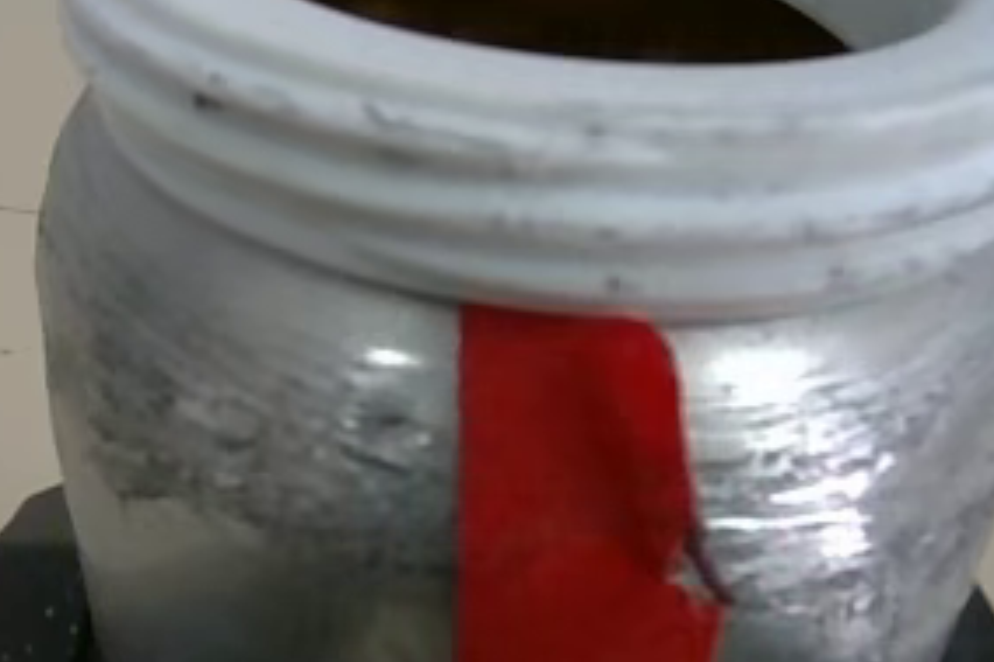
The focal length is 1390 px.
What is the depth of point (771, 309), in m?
0.053
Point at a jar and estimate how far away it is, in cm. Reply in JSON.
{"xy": [568, 597], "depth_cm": 5.4}
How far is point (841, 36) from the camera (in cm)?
6.6
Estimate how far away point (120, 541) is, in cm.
6.1
